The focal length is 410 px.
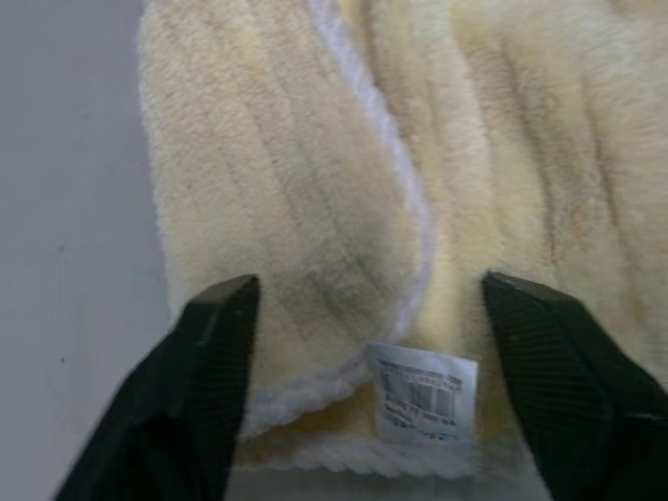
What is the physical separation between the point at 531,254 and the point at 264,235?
6.4cm

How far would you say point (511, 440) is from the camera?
0.305 feet

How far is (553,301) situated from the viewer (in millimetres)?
79

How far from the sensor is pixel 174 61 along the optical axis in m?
0.114

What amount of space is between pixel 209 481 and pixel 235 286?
3.8cm

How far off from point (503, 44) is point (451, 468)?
9.9 cm

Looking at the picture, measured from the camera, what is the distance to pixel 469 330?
0.097 metres

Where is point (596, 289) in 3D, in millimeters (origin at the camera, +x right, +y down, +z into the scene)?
(59, 8, 91)

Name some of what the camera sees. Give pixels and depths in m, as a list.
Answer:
- white tag [422, 389]: 0.093 m

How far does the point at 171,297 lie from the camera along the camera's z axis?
11.8 cm

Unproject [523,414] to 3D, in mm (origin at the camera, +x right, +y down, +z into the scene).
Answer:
(39, 33, 83)

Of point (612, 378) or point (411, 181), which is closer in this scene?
point (612, 378)

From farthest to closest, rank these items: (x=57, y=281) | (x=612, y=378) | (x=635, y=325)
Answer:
(x=57, y=281) → (x=635, y=325) → (x=612, y=378)

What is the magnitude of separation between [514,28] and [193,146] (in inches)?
3.33

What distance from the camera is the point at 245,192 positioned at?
107mm

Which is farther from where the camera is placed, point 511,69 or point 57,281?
point 57,281

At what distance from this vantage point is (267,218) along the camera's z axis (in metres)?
0.104

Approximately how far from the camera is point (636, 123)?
0.282ft
